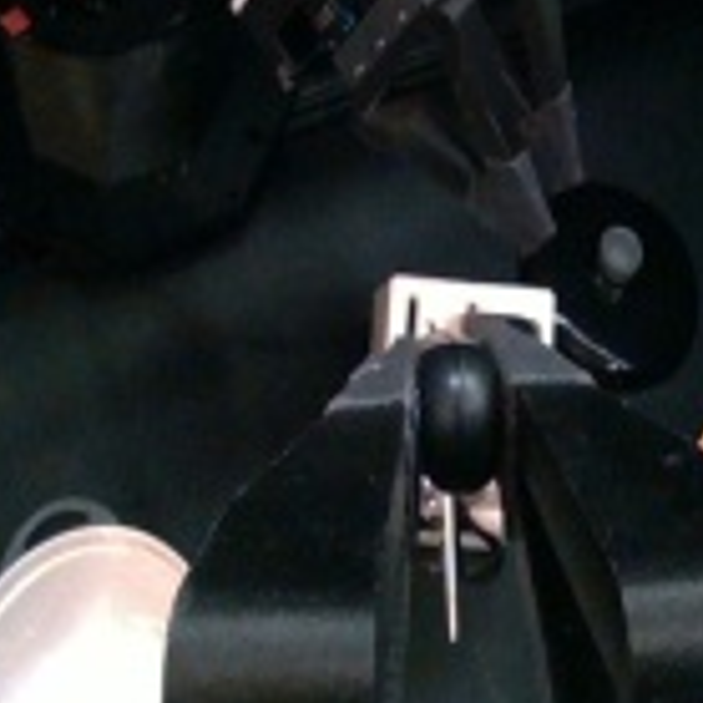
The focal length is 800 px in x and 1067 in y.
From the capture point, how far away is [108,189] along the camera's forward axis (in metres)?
0.548

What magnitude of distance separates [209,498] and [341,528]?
394mm

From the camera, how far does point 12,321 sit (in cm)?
52.5

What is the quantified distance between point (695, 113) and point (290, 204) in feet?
1.088

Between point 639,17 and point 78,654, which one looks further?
point 639,17

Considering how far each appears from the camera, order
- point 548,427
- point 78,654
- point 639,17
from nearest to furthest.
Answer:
1. point 548,427
2. point 78,654
3. point 639,17

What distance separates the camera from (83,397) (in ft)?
1.635

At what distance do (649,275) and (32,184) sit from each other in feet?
1.393

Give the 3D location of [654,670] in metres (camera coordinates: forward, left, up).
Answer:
(0.071, -0.027, -0.021)

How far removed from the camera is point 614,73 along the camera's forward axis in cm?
63.9

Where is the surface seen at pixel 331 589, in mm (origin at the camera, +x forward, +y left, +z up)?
(76, 2, -17)

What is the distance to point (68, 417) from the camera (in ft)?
1.616

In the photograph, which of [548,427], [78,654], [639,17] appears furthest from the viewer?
[639,17]

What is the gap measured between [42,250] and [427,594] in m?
0.306

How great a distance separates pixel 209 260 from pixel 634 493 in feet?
1.581

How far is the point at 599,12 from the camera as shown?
2.209ft

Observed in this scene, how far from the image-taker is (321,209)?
56.9 cm

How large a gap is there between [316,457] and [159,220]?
46.2 centimetres

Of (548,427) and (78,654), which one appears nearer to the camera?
(548,427)

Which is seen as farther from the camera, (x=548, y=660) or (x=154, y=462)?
(x=154, y=462)

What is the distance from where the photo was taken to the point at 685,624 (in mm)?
71

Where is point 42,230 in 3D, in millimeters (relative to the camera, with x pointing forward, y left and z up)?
(533, 202, 61)

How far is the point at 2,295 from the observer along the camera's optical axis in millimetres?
535
